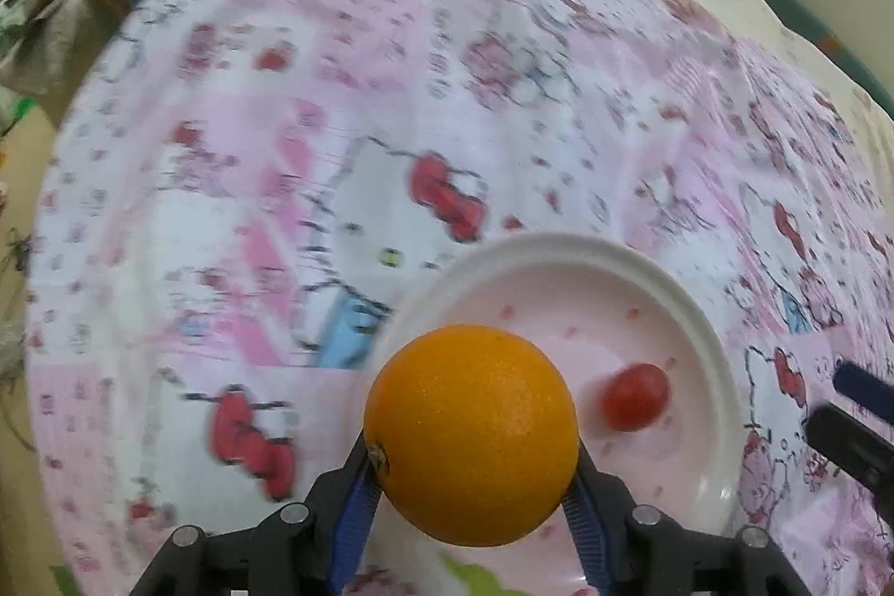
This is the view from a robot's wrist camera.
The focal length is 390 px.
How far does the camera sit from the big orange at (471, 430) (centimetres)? approximately 8.1 cm
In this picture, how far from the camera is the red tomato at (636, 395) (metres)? approximately 0.175 m
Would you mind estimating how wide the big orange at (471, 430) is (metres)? approximately 0.050 m
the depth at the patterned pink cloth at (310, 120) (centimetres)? approximately 19.2 cm
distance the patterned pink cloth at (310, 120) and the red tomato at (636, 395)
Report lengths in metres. approximately 0.238 m
